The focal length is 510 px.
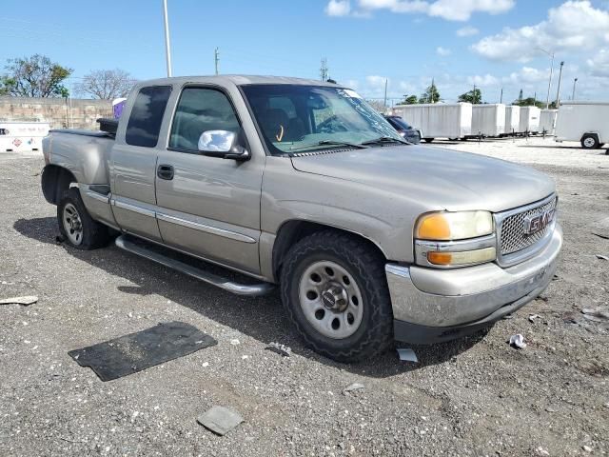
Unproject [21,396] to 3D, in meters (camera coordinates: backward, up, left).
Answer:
(-3.07, -1.00, 1.69)

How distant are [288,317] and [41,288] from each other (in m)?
2.69

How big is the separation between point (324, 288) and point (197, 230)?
1.34 meters

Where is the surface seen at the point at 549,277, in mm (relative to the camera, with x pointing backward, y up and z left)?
(-3594, -342, -1711)

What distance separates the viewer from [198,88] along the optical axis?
4410mm

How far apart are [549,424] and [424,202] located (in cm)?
140

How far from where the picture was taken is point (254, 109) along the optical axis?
3.97m

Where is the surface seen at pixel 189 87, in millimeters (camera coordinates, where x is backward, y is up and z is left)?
(-4488, 1232, 1000)

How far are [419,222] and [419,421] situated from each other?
1111 mm

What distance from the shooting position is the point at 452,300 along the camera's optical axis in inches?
114

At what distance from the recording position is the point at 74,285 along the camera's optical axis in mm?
5047

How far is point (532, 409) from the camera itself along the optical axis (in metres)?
2.97

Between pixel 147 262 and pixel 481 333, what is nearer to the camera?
pixel 481 333

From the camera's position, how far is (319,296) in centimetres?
354

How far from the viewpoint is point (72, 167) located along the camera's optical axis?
5844mm

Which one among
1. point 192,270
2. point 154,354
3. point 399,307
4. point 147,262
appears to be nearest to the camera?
point 399,307

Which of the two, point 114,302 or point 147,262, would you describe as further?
point 147,262

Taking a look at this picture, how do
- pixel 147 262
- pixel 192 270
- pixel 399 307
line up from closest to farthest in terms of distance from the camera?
pixel 399 307
pixel 192 270
pixel 147 262

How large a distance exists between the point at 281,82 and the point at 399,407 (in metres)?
2.80

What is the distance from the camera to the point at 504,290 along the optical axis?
306 cm

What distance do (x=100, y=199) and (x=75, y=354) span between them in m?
2.28

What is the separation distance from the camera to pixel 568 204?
984cm
